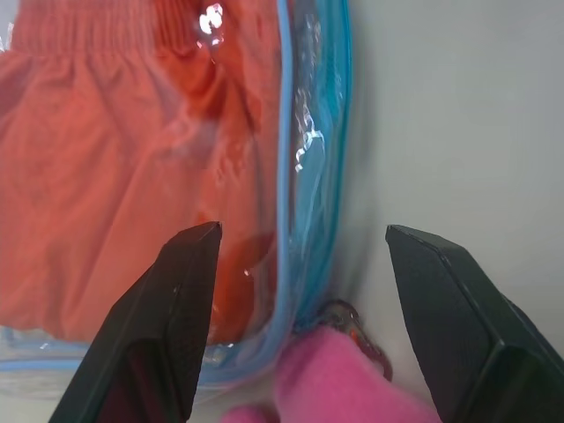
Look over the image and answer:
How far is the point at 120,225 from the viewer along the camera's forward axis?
0.462 feet

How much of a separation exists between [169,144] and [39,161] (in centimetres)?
6.7

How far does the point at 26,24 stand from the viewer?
0.159 meters

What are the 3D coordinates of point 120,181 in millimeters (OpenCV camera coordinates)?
(-67, -13, 143)

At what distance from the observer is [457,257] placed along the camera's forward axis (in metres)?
0.073

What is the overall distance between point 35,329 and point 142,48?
131 millimetres

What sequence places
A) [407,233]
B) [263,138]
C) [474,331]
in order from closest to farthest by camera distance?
[474,331]
[407,233]
[263,138]

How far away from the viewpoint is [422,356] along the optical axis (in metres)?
0.079

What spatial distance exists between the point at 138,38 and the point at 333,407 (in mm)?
166

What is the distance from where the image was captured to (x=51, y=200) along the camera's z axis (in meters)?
0.151

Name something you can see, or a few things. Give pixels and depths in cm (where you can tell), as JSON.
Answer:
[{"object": "charm", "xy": [345, 388]}, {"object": "cloth", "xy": [132, 175], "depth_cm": 14.1}]

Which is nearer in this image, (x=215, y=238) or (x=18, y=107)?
(x=215, y=238)

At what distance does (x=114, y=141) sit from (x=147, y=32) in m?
0.051

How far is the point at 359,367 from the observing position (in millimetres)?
108

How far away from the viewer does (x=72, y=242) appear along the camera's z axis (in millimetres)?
143

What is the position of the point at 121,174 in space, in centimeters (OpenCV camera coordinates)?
(-6.6, -1.6, 14.3)

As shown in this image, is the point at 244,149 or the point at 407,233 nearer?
the point at 407,233

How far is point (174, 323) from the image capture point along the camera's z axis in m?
0.064
